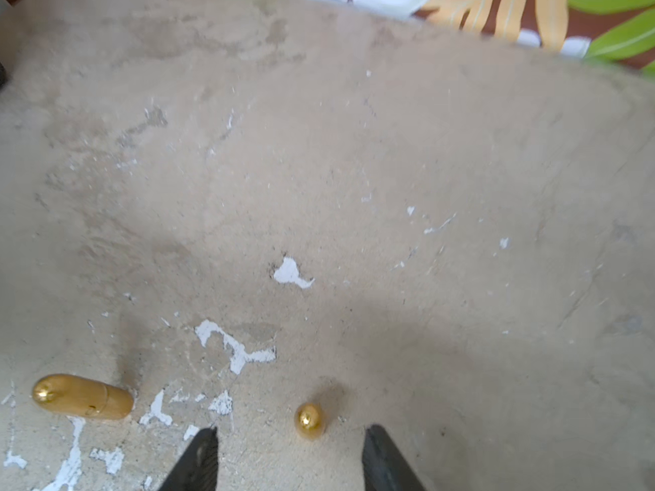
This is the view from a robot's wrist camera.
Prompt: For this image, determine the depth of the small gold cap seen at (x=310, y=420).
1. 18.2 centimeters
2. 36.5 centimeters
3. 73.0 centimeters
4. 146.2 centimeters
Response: 1

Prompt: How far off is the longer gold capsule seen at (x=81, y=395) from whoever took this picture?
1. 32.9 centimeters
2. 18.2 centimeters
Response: 2

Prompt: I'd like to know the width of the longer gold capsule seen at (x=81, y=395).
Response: 2.0 centimeters

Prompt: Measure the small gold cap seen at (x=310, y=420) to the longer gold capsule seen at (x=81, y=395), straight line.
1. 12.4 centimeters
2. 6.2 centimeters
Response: 1

